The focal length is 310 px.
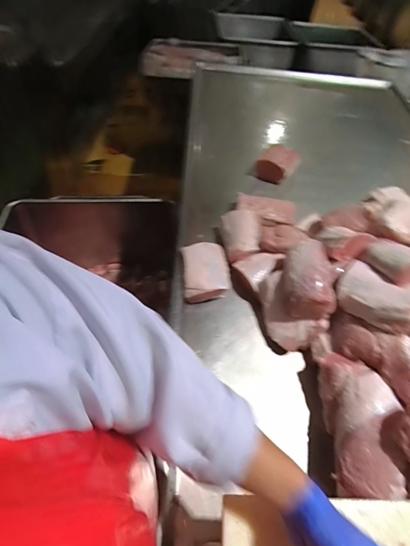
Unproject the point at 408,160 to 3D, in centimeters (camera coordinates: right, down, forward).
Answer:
(94.9, -52.4, 145.4)

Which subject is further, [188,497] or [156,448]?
[188,497]

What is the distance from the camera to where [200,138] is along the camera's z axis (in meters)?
1.51

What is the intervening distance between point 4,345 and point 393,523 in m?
0.54

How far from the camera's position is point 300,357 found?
2.448 ft

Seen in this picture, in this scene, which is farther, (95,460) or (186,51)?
(186,51)

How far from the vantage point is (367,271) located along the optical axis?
0.70 metres

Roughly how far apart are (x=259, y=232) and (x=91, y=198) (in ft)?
2.52

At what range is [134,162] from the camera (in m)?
2.56

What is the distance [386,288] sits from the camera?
641mm

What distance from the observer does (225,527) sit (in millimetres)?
408

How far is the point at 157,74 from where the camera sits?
2310 millimetres

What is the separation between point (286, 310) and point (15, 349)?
63.7cm

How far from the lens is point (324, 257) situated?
0.75m

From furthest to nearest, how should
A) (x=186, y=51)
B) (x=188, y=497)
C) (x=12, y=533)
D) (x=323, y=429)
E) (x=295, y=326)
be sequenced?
(x=186, y=51) > (x=295, y=326) > (x=323, y=429) > (x=188, y=497) > (x=12, y=533)

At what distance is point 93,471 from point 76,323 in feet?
0.37

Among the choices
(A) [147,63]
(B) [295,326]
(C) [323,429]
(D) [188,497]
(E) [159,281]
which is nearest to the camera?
(D) [188,497]

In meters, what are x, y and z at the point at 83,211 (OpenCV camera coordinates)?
(-0.515, -0.259, 1.319)

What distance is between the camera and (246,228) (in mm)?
869

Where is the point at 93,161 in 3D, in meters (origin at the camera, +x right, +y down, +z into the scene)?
(-0.907, -0.907, 2.535)

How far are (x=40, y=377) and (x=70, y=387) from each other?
0.118 feet

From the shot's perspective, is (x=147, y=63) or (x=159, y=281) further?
(x=147, y=63)

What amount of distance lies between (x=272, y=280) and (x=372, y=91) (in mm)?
1795
